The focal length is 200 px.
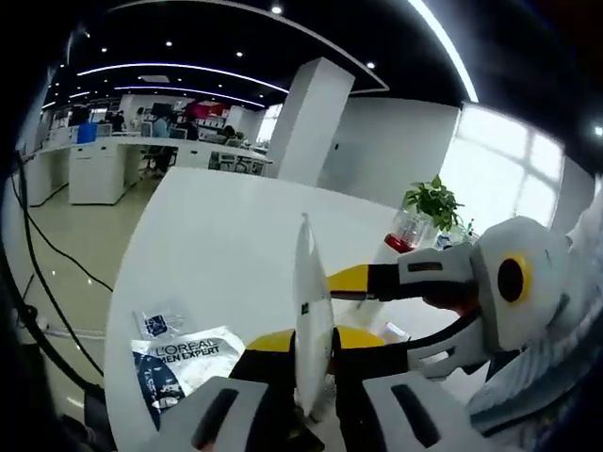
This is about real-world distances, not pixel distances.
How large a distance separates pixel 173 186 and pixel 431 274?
666 mm

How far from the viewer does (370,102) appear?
2.964 metres

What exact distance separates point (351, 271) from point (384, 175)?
10.059 feet

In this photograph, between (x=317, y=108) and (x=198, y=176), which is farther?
(x=317, y=108)

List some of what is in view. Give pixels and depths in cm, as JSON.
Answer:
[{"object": "plant", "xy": [429, 202], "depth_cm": 108.0}, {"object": "red cup", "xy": [405, 231], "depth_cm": 21.9}, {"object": "smaller sachet", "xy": [162, 321], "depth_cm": 15.4}, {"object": "white table", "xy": [226, 226], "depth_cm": 39.4}, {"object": "white skincare tube", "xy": [312, 311], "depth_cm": 9.4}]

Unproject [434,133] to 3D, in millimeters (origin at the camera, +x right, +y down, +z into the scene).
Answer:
(1766, -1491, 2130)

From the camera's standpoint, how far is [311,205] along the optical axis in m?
0.769

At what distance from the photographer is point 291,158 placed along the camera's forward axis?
2697 millimetres

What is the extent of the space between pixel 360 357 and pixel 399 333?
0.189 meters

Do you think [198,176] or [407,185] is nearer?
[198,176]

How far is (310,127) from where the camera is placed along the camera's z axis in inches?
101.66

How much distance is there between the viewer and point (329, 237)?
20.65 inches

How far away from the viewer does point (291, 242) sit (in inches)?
16.77

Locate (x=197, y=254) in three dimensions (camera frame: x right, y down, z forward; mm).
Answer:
(-178, 26, 277)

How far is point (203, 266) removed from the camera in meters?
0.259

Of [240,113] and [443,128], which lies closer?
[443,128]

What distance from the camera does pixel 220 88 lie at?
3.901 m
